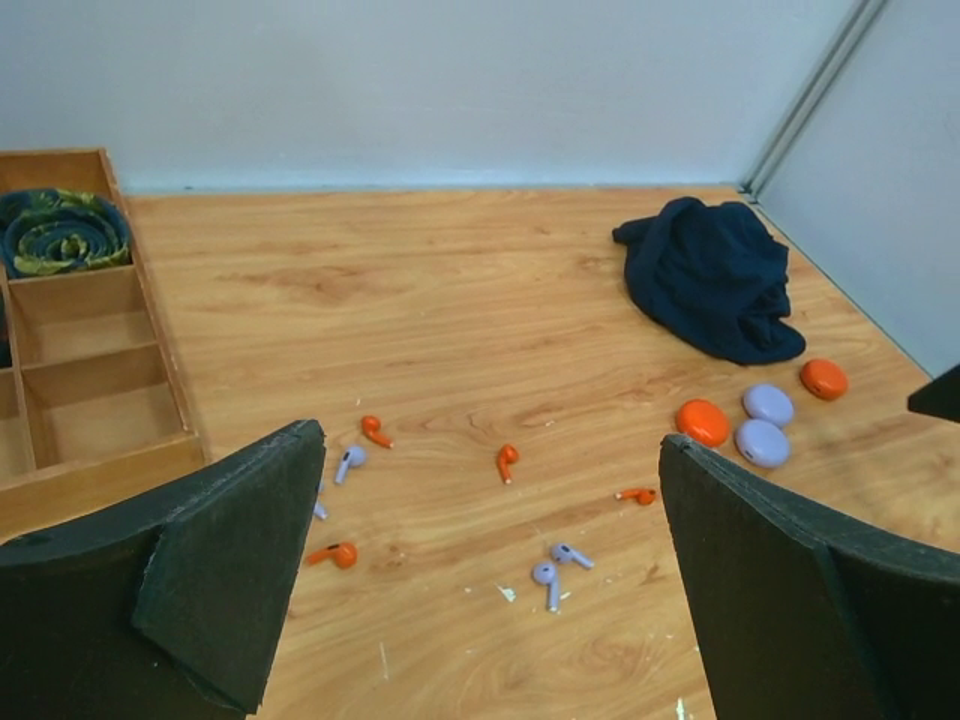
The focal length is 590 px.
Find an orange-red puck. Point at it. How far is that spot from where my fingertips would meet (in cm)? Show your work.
Where the fingertips would meet: pixel (486, 438), depth ≈ 14.9 cm
Orange-red puck: pixel (701, 420), depth ≈ 53.7 cm
Ahead = object depth - fingertip depth = 53.7 - 14.9 = 38.8 cm
Right of the fingertips ≈ 19.5 cm
Down from the fingertips ≈ 3.2 cm
Distance = √(ahead² + right² + down²) = √(38.8² + 19.5² + 3.2²) = 43.5 cm
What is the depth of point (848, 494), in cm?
54.8
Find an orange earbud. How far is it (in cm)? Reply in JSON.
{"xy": [371, 423], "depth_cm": 46.0}
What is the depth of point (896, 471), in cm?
58.5
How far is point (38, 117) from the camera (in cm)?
52.2
